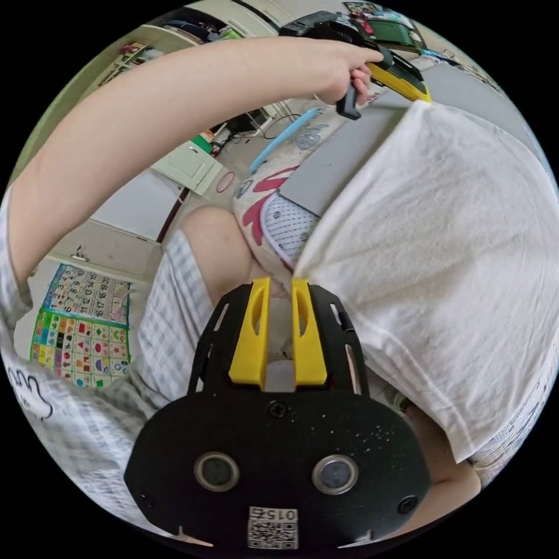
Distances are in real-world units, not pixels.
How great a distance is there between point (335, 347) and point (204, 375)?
2.38 inches

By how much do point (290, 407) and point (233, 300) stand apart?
68mm

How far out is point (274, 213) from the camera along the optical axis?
26.0 centimetres

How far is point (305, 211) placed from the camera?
8.97 inches

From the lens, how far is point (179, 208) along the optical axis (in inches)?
76.87

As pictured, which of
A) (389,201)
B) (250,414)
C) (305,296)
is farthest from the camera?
(389,201)

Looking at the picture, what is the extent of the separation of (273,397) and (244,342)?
0.031 m

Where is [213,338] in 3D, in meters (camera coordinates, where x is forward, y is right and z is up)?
(0.075, -0.034, -0.026)

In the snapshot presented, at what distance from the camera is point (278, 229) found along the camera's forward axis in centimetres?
25.3

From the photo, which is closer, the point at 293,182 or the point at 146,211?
the point at 293,182

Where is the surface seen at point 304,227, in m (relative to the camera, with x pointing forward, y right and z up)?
(0.224, 0.032, 0.081)

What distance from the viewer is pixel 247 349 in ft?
0.231

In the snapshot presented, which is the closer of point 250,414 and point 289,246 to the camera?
point 250,414

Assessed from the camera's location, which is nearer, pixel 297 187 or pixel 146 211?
pixel 297 187

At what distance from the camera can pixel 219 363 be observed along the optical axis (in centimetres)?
6.4

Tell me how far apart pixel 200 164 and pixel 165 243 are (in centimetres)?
123.6

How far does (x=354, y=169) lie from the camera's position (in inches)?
7.50

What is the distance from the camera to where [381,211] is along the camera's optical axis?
0.161 m

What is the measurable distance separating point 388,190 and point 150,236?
8.979 feet

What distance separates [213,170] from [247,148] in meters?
0.462

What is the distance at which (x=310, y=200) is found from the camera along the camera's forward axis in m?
0.224

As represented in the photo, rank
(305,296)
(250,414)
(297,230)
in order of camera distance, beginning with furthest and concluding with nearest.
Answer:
(297,230) > (305,296) > (250,414)

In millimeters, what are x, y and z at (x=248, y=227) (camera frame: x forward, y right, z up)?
(295, -64, 107)
